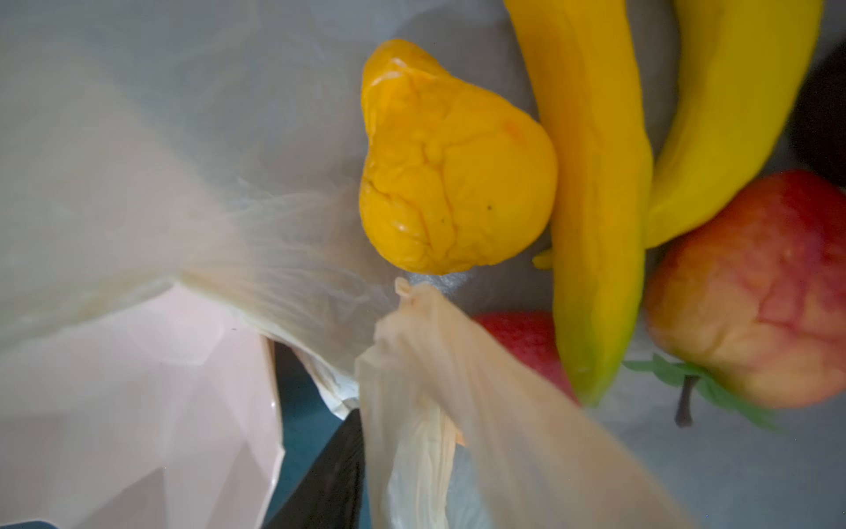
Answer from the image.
Question: Suppose wrapping paper unrolled sideways across the frame reached the lumpy yellow fruit located at column 456, row 197 first and the yellow toy banana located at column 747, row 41 second. Which edge, left or right, did it start at?
Answer: Left

Question: If you scanned the image starting at its left edge, which would you reach last, the yellow toy banana or the lumpy yellow fruit located at column 456, row 197?
Answer: The yellow toy banana

Question: With scissors working up from the picture's bottom, which of the yellow toy banana or the lumpy yellow fruit located at column 456, row 197 do they reach first?
Answer: The lumpy yellow fruit

